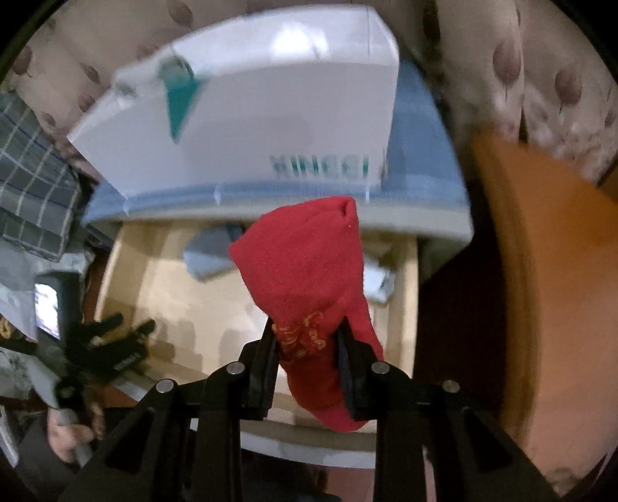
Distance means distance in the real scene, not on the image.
The estimated distance from the spot at (249, 174) to the spot at (422, 90) is 0.271 metres.
From the lens, the spot at (422, 90) is about 0.238 metres away.
The photo places the spot at (270, 164) at a depth of 0.166 metres.
Measured point to point, the spot at (222, 142) and the spot at (270, 164) are 0.040 metres apart.
